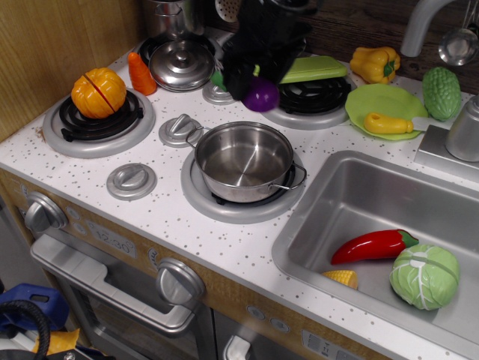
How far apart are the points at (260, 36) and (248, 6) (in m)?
0.03
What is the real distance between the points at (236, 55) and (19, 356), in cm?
28.6
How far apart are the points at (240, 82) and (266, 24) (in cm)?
5.7
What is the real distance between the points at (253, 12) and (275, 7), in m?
0.03
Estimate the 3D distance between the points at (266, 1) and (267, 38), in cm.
3.1
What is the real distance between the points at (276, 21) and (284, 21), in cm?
1.0
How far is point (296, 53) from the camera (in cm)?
43.8
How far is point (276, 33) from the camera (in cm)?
39.9
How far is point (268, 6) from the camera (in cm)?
38.1
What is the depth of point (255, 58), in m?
0.42
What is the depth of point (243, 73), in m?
0.41
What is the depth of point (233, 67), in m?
0.41
